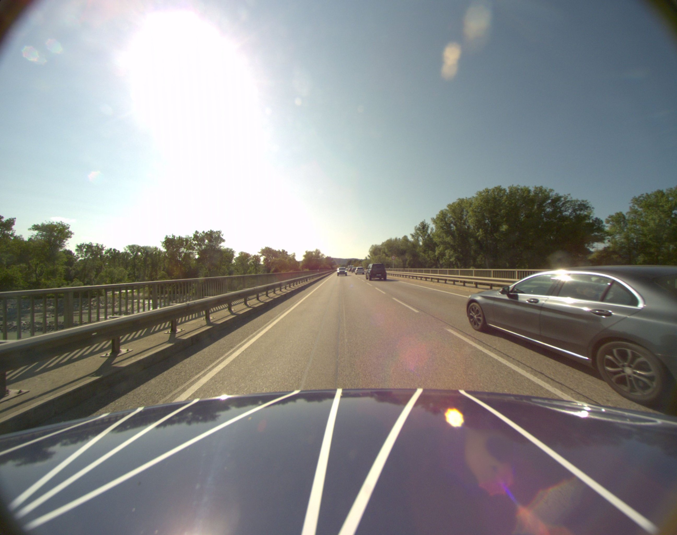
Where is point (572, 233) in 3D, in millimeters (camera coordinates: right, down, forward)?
(68481, -10757, 70038)

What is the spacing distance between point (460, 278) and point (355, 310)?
8687 millimetres

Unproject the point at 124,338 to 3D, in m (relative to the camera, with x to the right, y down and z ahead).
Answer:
(-3.37, 1.07, 3.72)

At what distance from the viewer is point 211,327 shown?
6266mm

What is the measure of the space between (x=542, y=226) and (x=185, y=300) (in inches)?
3606

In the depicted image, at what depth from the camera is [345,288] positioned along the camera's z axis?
17.8 metres

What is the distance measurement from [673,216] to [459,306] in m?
123

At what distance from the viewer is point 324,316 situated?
827 centimetres

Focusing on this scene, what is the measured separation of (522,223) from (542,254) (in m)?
11.5

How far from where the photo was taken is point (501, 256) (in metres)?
77.1

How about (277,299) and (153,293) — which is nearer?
(153,293)

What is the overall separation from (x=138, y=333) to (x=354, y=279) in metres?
24.7

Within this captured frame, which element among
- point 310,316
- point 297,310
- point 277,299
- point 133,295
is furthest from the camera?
point 277,299

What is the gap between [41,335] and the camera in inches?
151

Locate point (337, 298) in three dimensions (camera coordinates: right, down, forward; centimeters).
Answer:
(-16, 152, 1299)

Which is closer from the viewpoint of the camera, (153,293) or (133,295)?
(133,295)

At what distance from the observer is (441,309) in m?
8.57

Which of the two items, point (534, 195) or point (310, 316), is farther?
point (534, 195)

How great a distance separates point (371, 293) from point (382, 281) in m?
10.1

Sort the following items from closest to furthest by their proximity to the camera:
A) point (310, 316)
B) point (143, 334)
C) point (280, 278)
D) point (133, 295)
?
1. point (143, 334)
2. point (133, 295)
3. point (310, 316)
4. point (280, 278)

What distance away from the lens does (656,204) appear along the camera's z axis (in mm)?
79446

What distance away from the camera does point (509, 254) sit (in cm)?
7766

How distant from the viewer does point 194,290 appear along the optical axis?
25.9 ft
